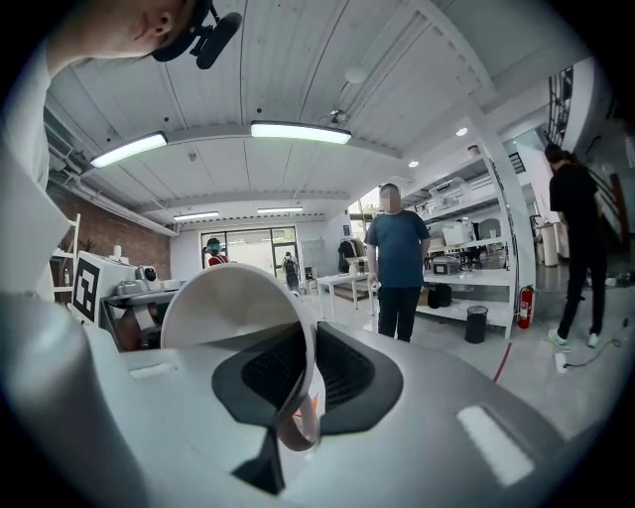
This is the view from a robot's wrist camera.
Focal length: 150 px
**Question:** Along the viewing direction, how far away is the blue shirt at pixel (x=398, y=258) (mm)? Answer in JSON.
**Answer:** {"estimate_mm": 1234}

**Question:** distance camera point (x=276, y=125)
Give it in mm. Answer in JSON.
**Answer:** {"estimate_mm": 1281}

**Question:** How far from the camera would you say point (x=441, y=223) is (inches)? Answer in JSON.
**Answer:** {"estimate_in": 60.3}

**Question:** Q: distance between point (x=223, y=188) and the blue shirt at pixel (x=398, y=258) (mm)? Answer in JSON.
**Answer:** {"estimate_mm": 3449}

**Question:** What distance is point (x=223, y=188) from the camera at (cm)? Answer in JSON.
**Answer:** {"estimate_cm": 282.4}

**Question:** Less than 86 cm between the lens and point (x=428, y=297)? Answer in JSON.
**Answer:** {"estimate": false}

